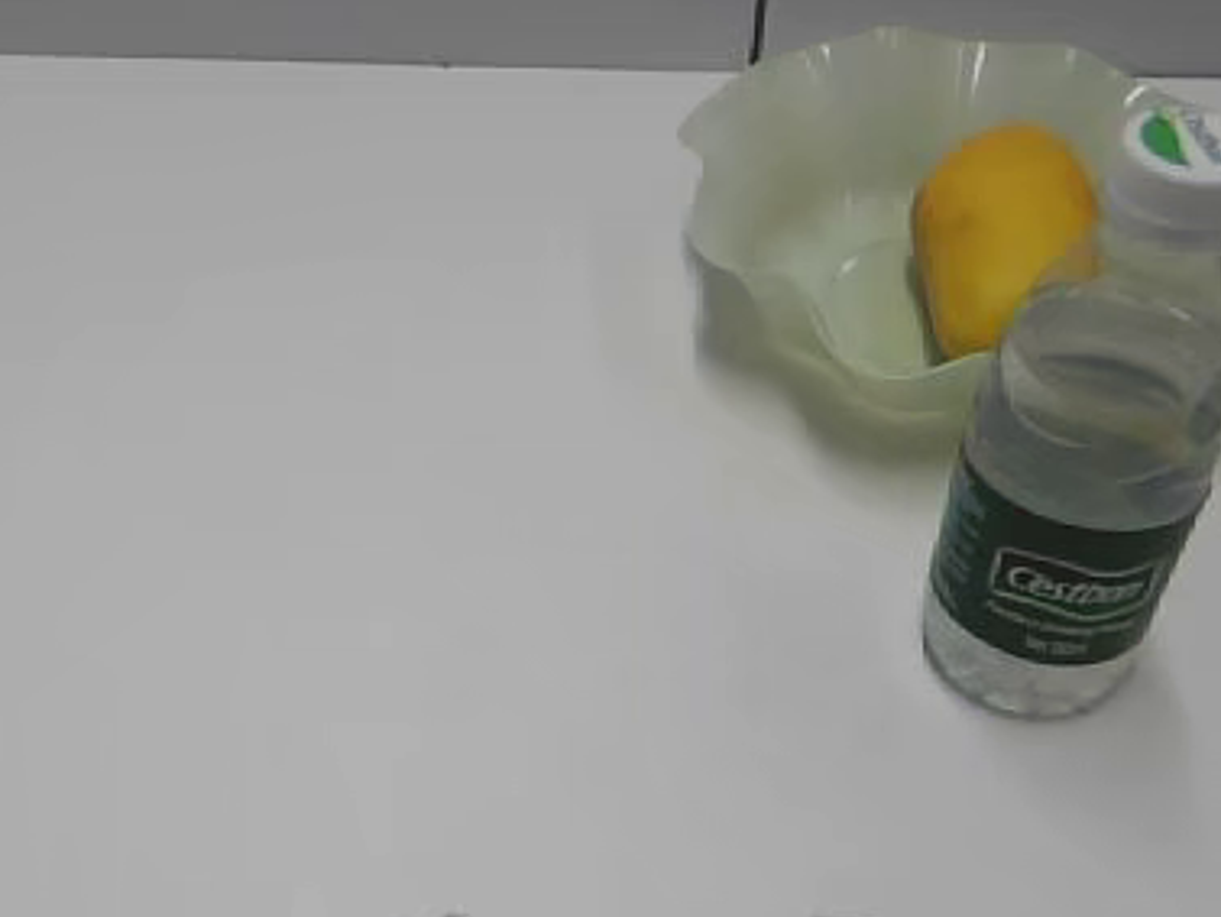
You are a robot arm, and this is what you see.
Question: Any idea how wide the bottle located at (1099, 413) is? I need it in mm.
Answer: I'd say 56 millimetres.

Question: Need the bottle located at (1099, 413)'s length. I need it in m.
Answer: Looks like 0.168 metres.

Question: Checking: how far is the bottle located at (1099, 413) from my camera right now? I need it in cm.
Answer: 37.9 centimetres from the camera.

